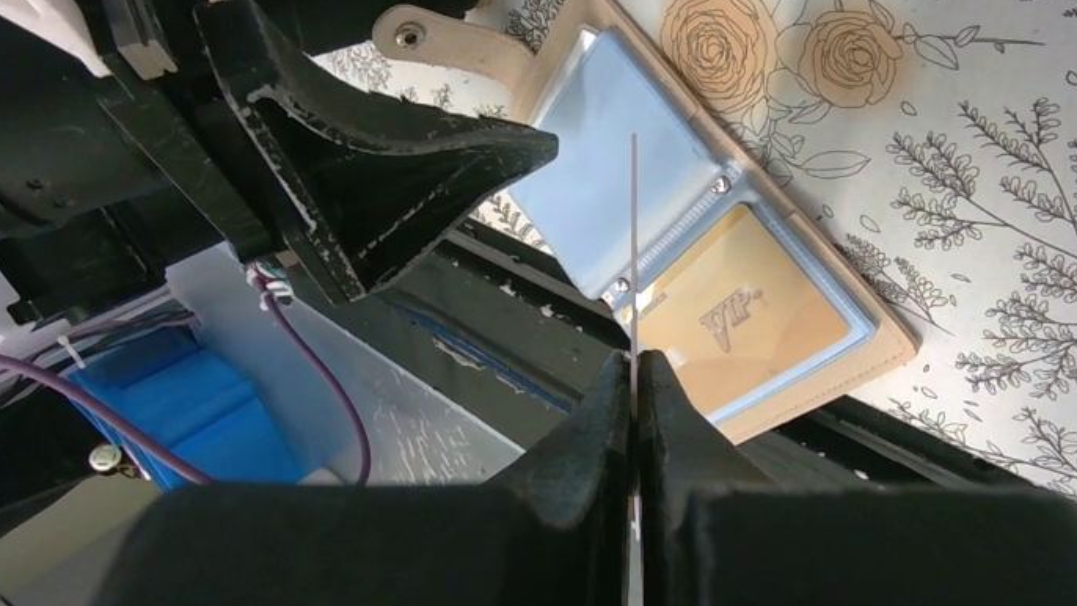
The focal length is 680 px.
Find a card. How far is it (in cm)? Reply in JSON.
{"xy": [738, 316], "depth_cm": 23.8}
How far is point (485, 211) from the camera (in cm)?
31.6
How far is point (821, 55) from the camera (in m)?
0.184
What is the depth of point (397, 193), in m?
0.194
